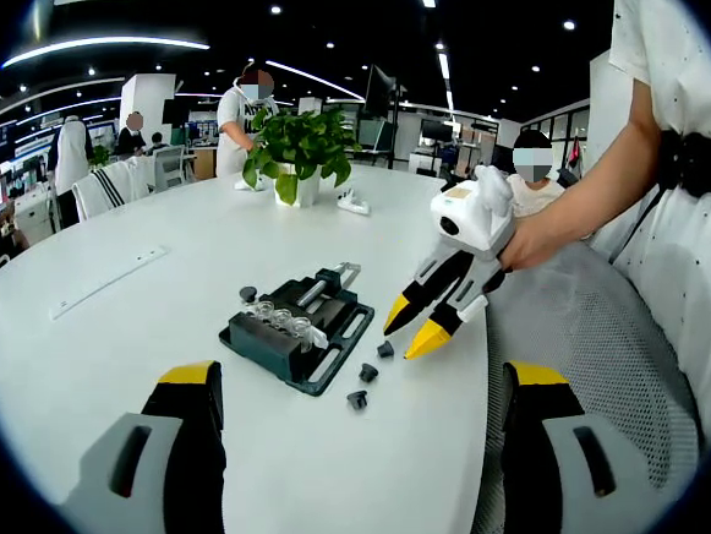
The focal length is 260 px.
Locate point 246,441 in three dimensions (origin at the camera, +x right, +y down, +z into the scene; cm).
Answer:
(-9.1, 14.8, 16.6)

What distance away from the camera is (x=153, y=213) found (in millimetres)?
621

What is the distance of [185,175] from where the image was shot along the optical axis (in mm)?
2604

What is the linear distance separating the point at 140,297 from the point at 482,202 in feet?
1.548

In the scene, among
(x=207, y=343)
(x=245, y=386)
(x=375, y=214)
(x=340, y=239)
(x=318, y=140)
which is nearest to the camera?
(x=245, y=386)

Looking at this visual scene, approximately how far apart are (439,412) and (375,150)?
1.884 metres

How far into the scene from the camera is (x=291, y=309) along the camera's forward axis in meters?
0.266

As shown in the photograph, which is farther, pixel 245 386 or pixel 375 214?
pixel 375 214

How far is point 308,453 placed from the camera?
167mm

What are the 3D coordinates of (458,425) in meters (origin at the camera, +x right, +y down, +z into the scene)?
(0.096, 0.151, 0.197)

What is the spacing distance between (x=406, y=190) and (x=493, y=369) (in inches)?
38.19

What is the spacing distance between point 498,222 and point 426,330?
0.128 metres

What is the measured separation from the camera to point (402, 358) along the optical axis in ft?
0.904

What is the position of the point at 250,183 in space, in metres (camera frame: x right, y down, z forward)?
(-0.293, -0.231, 0.649)

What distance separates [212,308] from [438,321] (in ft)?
0.932

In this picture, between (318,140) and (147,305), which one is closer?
(147,305)

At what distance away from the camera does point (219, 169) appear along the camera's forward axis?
140.1 centimetres

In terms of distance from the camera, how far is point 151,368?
200mm

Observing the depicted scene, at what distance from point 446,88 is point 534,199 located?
4895mm

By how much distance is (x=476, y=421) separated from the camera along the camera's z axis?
19.9 cm

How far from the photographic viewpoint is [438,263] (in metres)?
0.285

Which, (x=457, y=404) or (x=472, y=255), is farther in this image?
(x=472, y=255)

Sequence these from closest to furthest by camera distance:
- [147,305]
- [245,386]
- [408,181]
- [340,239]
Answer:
1. [245,386]
2. [147,305]
3. [340,239]
4. [408,181]
